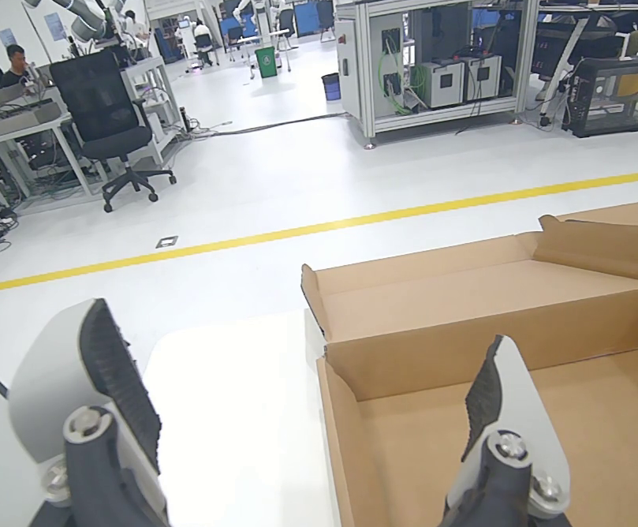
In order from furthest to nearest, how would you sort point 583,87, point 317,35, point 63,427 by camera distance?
1. point 317,35
2. point 583,87
3. point 63,427

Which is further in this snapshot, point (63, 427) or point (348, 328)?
point (348, 328)

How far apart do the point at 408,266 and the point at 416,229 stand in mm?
1489

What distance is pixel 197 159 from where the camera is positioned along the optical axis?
3.531 meters

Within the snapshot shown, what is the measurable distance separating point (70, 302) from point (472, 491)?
228.1 cm

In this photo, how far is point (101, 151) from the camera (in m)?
2.750

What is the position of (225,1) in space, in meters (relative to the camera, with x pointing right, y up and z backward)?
(-1.410, 3.934, -6.058)

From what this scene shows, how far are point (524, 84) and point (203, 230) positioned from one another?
8.492 feet

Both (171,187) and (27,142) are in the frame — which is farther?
(27,142)

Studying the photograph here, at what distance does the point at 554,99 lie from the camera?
10.078ft

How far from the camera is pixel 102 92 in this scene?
110.96 inches

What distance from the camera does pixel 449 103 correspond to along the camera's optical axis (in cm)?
299.0

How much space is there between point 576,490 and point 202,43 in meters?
7.285

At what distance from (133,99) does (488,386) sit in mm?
3419

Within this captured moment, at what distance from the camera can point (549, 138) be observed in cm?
275.3

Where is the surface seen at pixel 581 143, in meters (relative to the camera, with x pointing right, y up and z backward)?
(1.724, 0.782, -2.622)

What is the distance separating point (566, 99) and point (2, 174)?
15.648 feet

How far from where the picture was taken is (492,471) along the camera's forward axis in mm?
73

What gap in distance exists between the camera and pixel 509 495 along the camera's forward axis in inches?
2.71

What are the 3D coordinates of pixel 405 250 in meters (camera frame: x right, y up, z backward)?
(0.415, 0.059, -1.860)

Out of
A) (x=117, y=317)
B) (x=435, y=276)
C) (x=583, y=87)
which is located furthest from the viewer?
(x=583, y=87)

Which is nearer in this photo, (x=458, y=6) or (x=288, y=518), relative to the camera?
(x=288, y=518)

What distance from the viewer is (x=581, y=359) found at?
356 millimetres
